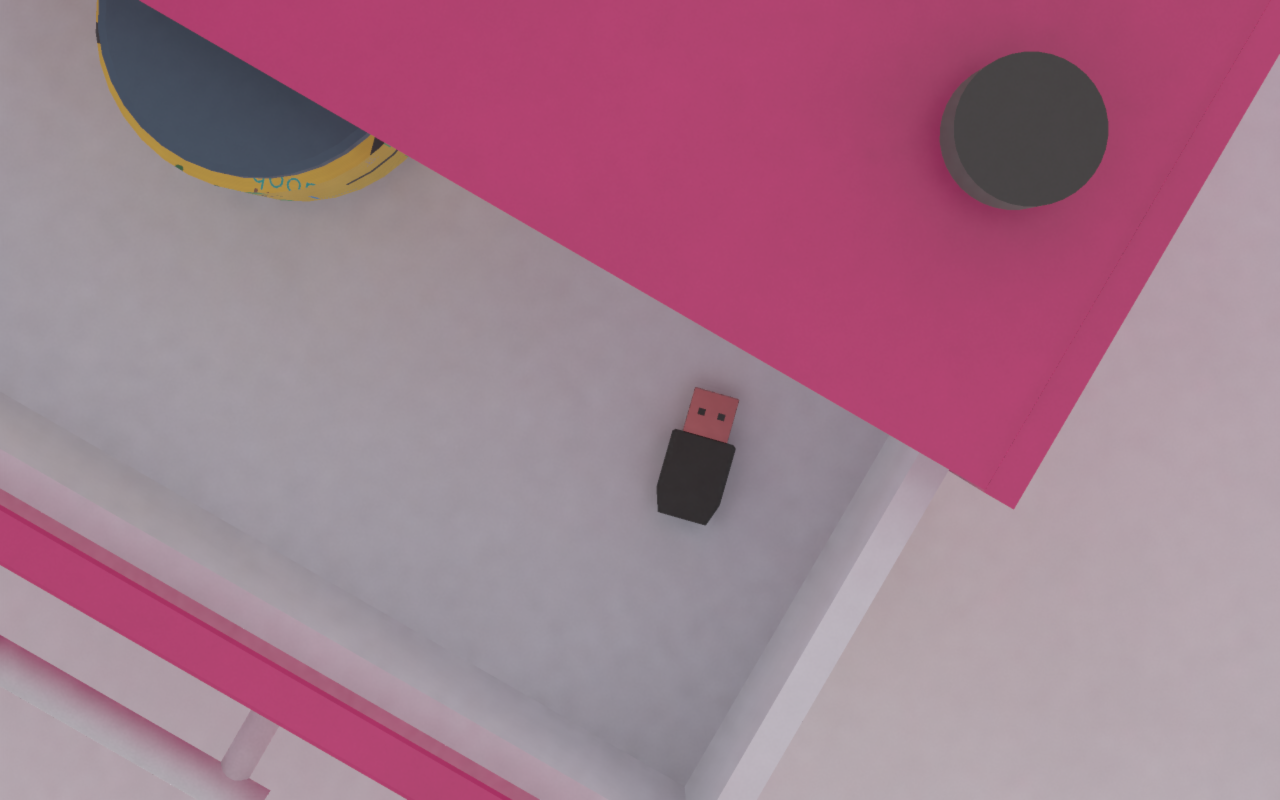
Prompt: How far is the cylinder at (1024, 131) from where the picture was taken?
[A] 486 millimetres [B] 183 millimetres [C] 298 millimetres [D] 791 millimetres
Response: D

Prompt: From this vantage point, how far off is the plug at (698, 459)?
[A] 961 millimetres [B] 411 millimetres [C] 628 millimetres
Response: A

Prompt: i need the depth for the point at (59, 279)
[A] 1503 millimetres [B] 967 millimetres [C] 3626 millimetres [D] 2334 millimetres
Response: B

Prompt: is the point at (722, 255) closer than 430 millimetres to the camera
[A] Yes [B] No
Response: B

